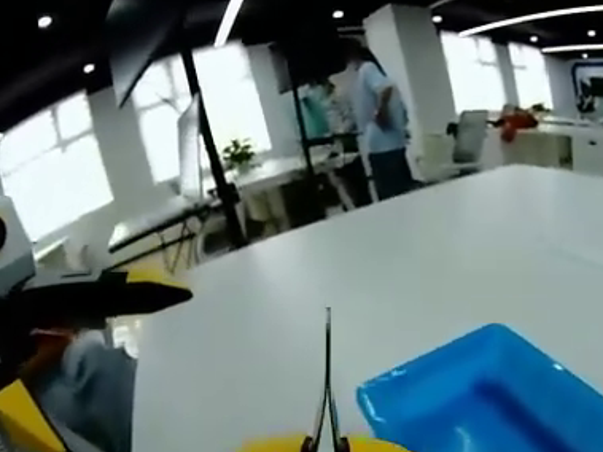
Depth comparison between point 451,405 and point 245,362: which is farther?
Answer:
point 245,362
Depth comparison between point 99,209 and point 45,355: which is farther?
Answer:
point 99,209
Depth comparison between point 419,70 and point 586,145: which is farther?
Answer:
point 419,70
